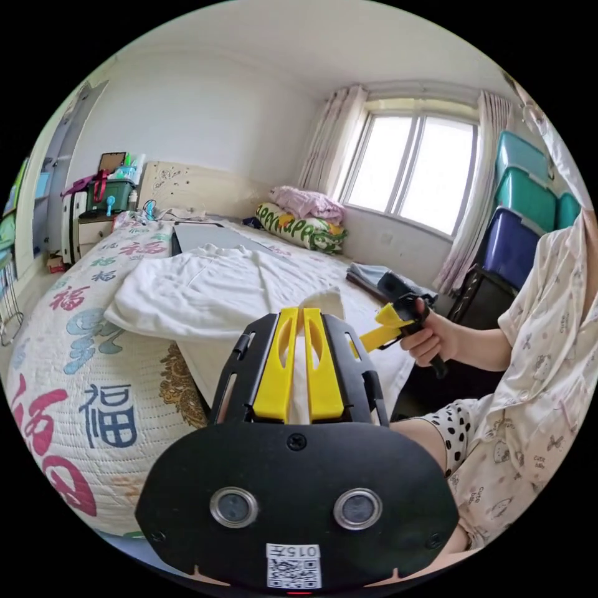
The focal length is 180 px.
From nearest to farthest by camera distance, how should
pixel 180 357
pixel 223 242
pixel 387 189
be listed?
1. pixel 180 357
2. pixel 223 242
3. pixel 387 189

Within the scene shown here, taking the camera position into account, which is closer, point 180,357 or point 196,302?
point 180,357

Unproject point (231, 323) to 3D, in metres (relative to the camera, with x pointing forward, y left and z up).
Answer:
(0.331, 0.135, -0.035)

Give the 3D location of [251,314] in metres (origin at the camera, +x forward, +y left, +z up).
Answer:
(0.380, 0.108, -0.018)

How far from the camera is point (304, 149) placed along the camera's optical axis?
212.3 cm

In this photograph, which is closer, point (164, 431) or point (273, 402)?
point (273, 402)

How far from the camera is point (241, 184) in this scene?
6.622 feet

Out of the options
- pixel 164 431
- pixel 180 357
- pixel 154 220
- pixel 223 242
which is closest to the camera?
pixel 164 431

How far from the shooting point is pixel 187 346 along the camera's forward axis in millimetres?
246

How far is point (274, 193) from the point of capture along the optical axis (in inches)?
76.18

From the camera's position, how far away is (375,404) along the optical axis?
62 millimetres

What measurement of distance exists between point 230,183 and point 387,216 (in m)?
2.027

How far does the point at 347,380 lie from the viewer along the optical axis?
7.1cm

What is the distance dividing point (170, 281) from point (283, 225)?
157.6cm

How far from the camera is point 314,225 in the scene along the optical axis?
1613 mm

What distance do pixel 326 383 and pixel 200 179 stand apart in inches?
102.78

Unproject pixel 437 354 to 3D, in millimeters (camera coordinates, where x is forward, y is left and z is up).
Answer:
(227, -224, -79)

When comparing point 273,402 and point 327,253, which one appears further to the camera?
point 327,253

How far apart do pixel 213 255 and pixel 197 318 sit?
40.6 centimetres

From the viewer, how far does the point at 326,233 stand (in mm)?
1737

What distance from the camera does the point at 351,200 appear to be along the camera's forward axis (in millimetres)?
2158

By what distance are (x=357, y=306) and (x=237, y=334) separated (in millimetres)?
448

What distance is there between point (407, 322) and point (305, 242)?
1569 millimetres
